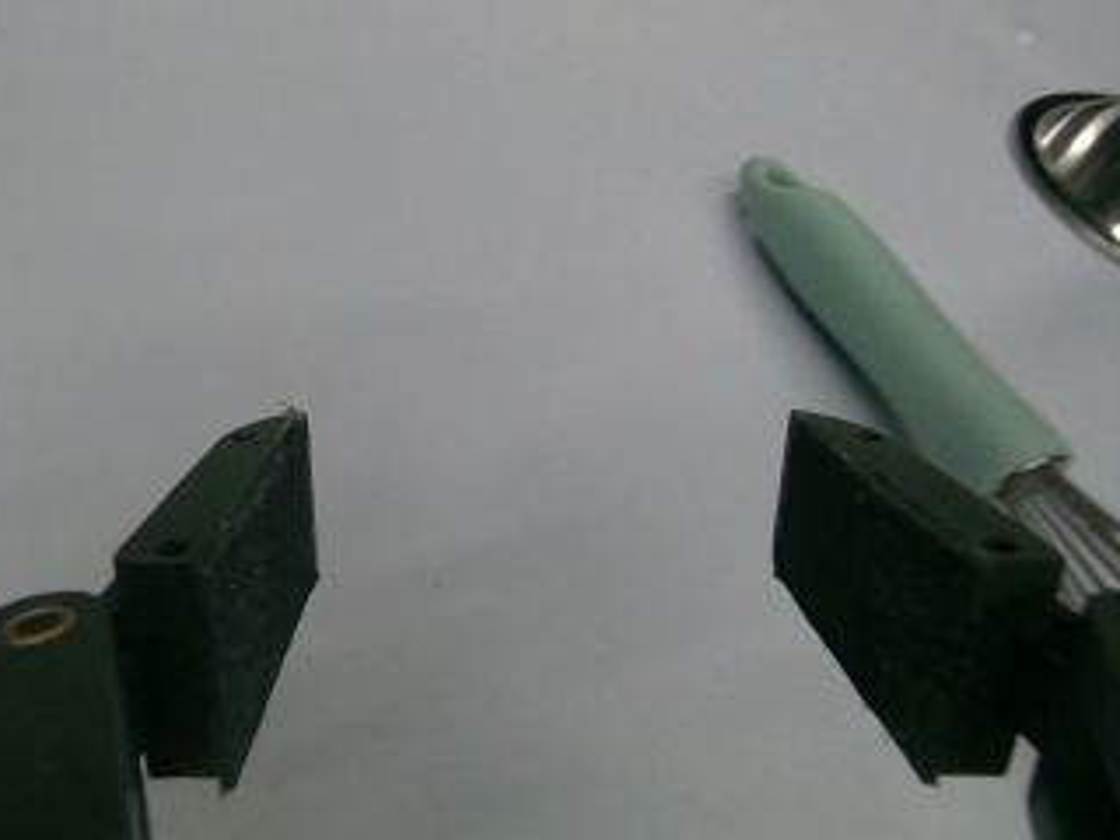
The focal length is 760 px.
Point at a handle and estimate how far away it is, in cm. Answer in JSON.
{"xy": [971, 425], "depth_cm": 17.3}
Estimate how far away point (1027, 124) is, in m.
0.309
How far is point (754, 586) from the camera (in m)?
0.163
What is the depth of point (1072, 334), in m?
0.233
